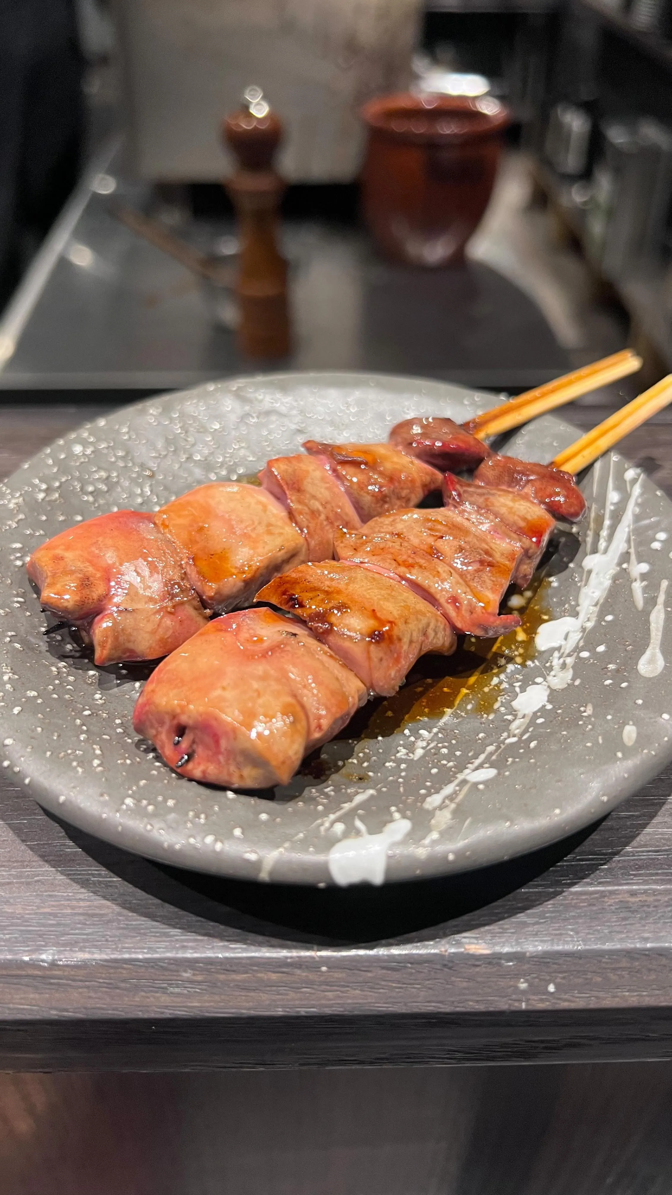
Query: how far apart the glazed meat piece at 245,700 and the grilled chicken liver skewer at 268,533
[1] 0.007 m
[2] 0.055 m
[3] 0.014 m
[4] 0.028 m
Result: [2] 0.055 m
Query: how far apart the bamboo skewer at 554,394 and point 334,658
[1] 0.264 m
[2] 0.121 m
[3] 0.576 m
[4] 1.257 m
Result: [2] 0.121 m
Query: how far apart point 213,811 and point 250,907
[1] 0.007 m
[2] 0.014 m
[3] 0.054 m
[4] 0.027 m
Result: [4] 0.027 m
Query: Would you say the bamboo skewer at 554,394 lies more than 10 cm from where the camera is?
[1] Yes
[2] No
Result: [1] Yes
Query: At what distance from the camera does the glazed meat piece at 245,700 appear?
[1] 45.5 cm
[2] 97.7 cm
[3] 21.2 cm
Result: [3] 21.2 cm
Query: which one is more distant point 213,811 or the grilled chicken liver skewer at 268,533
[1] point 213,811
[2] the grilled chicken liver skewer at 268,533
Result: [2] the grilled chicken liver skewer at 268,533
